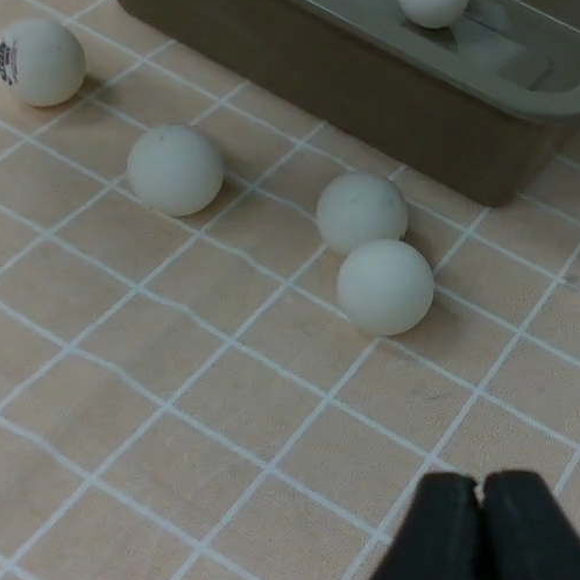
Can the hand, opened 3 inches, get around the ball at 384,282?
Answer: Yes.
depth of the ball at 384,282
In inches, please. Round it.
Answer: It's roughly 17 inches from the lens.
